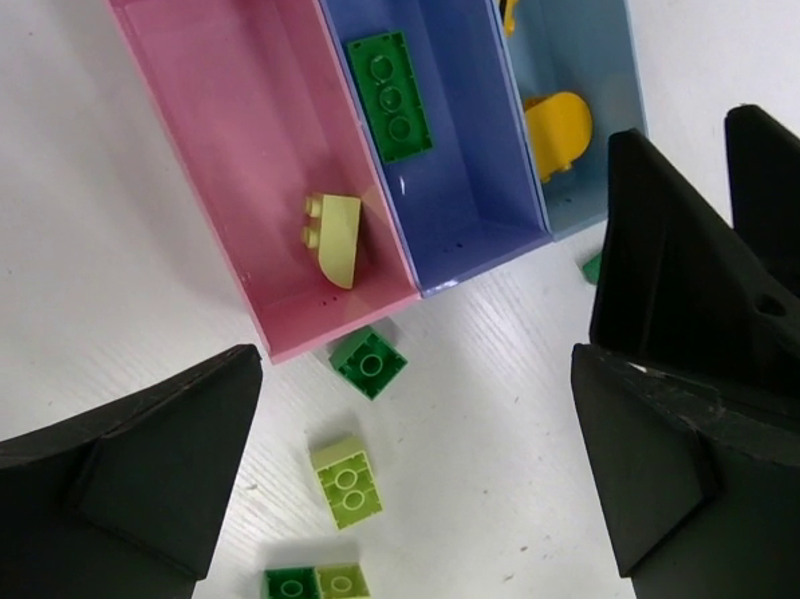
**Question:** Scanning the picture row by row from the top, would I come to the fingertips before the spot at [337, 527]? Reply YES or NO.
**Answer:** YES

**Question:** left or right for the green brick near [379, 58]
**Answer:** left

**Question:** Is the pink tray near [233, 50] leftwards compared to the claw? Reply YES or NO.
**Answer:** YES

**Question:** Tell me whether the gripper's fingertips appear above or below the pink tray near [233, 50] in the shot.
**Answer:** below

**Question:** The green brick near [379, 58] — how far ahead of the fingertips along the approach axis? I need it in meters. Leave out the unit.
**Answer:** 0.186

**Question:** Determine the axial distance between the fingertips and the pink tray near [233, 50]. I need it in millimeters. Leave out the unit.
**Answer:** 175

